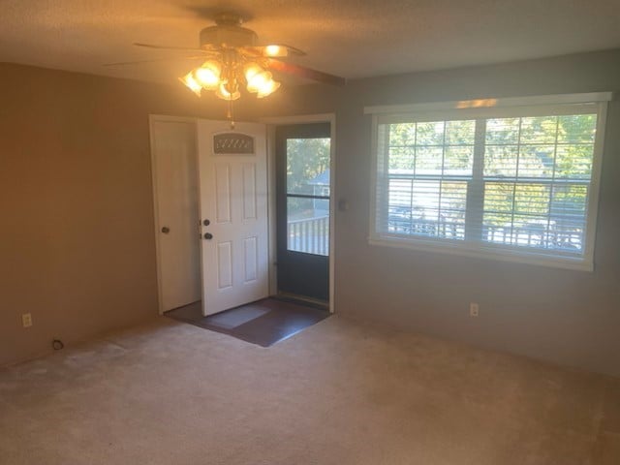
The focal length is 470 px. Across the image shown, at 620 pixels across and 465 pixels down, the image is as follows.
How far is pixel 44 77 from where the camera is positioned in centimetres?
355

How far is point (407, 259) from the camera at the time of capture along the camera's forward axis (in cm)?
421

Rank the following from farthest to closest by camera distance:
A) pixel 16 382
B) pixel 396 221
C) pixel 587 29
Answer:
pixel 396 221
pixel 16 382
pixel 587 29

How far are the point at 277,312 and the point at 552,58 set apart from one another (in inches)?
125

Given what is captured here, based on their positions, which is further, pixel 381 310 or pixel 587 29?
pixel 381 310

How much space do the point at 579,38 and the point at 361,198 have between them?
2.12m

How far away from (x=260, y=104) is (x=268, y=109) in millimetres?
133

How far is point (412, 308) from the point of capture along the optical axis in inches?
167

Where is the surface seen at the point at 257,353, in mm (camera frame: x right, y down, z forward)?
(-419, 957, 3752)

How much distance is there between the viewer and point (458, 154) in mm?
3816

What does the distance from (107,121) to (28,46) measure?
44.9 inches

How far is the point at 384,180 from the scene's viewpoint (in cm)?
425

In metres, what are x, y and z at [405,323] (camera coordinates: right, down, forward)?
(0.87, 0.82, 4.29)

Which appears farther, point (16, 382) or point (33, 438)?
point (16, 382)

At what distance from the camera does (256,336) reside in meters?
4.09

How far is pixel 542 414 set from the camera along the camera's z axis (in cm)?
288

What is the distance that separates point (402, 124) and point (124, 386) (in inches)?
117

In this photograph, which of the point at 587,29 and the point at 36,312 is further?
the point at 36,312

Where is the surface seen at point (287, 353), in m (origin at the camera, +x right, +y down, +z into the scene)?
(-0.18, 0.96, 3.76)

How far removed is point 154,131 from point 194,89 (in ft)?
6.18

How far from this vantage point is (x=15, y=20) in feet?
7.67

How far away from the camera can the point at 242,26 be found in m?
2.41

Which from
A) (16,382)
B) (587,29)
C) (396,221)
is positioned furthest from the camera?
(396,221)
